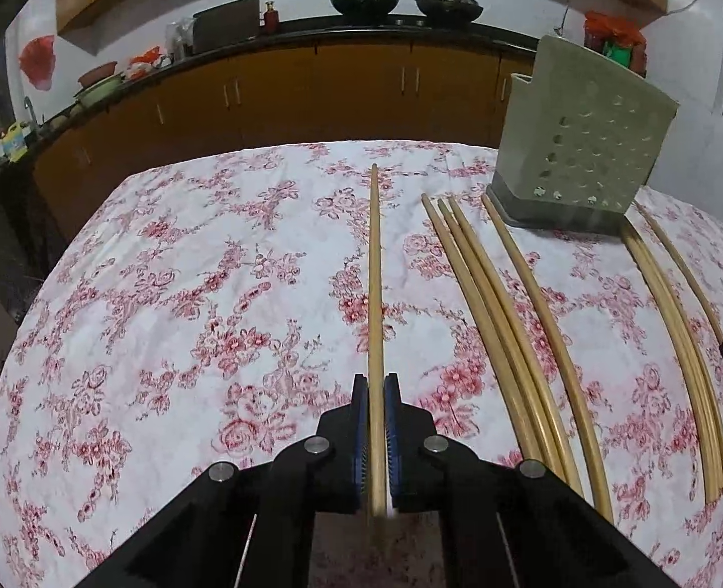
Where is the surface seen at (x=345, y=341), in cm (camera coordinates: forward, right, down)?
(14.4, -0.8, 2.2)

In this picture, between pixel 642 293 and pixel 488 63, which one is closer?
pixel 642 293

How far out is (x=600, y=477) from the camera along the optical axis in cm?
8.7

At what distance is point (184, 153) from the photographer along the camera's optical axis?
123.9 centimetres

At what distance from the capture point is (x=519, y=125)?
168 millimetres

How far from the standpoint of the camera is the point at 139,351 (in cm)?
14.0

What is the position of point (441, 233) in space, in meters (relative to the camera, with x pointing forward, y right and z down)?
(0.193, 0.051, -0.039)

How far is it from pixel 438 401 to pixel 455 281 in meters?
0.073

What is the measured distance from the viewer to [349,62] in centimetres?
98.1

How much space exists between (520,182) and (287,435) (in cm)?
20.5

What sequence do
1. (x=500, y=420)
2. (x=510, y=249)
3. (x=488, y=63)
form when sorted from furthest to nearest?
1. (x=488, y=63)
2. (x=510, y=249)
3. (x=500, y=420)

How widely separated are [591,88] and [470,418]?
19.9cm

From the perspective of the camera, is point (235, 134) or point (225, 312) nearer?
point (225, 312)

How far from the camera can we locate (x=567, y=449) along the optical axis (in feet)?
0.328

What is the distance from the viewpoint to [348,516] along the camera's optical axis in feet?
0.305

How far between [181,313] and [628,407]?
0.252 m

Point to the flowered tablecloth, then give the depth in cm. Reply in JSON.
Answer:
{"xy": [176, 307], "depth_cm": 16.0}

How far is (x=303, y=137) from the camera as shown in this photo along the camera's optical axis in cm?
124.0
